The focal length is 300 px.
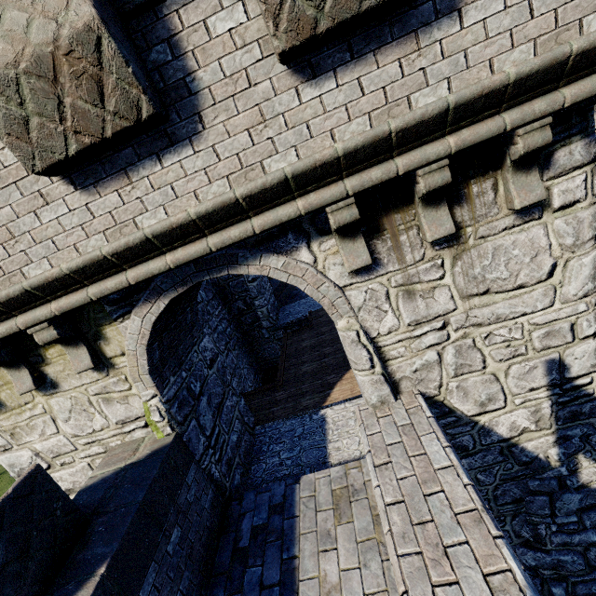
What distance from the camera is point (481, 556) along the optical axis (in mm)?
2436

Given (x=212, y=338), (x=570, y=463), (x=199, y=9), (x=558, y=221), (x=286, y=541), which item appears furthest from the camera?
(x=212, y=338)

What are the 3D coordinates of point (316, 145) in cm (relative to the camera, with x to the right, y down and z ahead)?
(18, -148, 290)

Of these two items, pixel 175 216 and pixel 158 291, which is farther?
pixel 158 291

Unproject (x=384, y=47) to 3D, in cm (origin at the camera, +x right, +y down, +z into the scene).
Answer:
(76, -220, 263)

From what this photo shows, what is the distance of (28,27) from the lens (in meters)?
2.19

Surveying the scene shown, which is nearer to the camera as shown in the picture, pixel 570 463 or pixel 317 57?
pixel 317 57

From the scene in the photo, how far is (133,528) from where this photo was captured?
3.32m

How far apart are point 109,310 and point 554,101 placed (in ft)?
18.0

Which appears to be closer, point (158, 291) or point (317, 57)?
point (317, 57)

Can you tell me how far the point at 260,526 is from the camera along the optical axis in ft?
14.8

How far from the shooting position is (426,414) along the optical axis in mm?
3889

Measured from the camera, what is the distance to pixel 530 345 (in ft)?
13.5

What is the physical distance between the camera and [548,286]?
3.83m

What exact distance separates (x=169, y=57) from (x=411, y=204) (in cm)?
284

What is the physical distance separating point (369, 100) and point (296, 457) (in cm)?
603

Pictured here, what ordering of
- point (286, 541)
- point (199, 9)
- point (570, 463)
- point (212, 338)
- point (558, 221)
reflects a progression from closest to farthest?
point (199, 9) < point (558, 221) < point (286, 541) < point (570, 463) < point (212, 338)

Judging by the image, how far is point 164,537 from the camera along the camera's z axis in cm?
366

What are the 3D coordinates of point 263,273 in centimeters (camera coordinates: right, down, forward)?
(-44, -31, 375)

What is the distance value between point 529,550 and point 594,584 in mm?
1023

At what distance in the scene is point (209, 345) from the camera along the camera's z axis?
253 inches

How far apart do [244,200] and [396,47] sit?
1.91 meters

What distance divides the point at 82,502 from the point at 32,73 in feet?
15.6
